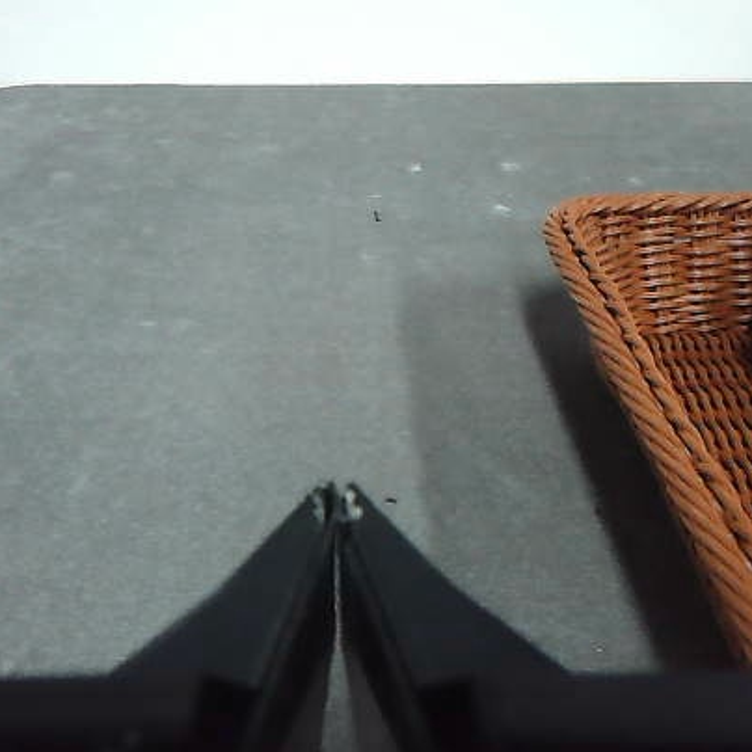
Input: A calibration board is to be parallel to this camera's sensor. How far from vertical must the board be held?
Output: 35°
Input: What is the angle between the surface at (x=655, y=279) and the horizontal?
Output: 67°
